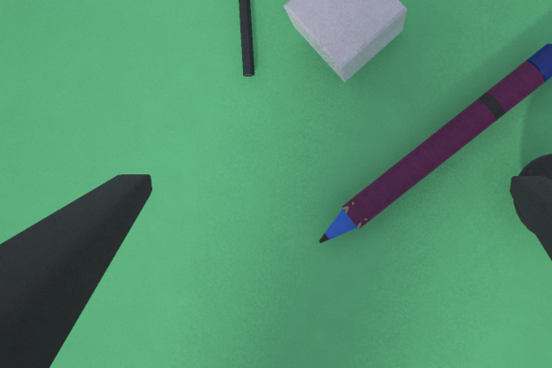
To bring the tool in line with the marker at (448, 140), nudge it right.
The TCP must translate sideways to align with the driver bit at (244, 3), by 43 millimeters left.
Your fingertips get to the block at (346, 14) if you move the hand 8 millimeters right, 24 millimeters up and 123 millimeters forward.
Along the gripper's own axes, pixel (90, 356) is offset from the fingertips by 121 millimeters left, 147 millimeters down and 103 millimeters forward.
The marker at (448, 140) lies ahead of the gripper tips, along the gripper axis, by 120 millimeters.
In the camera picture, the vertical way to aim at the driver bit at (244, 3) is up.
